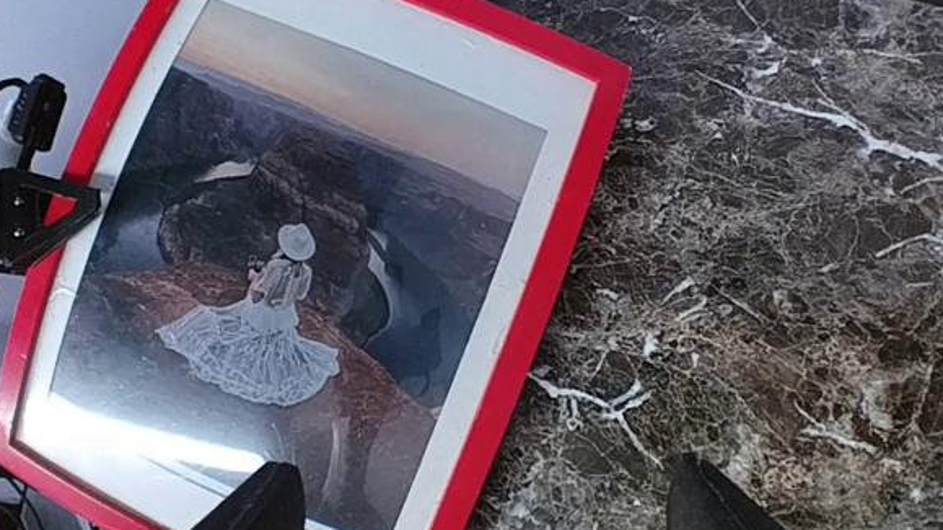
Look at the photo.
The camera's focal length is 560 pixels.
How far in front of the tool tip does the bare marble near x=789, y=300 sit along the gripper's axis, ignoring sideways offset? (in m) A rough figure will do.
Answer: 0.19 metres
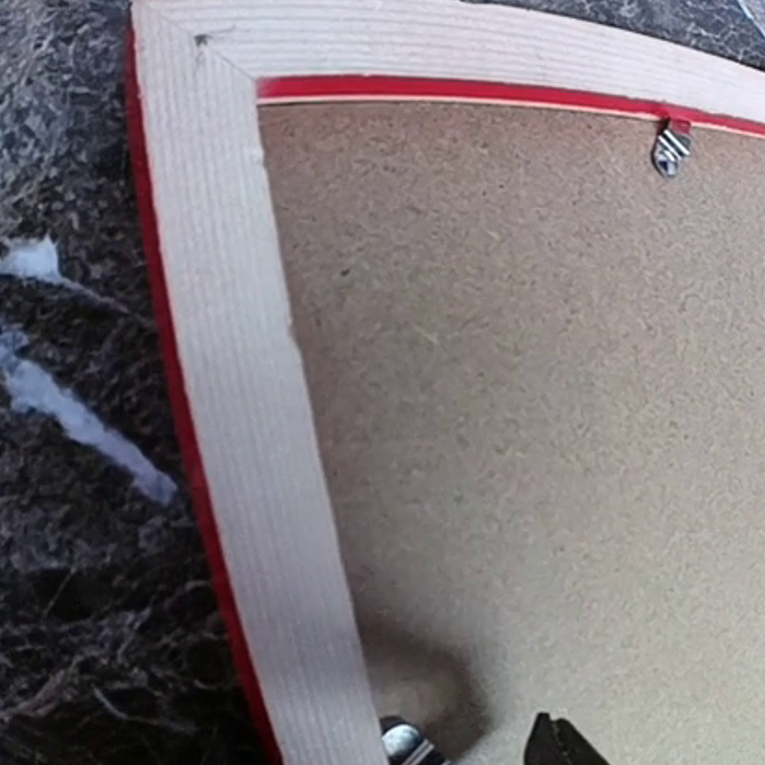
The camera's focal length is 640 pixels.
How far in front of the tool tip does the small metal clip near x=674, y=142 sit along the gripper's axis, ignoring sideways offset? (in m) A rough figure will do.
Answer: 0.09 metres
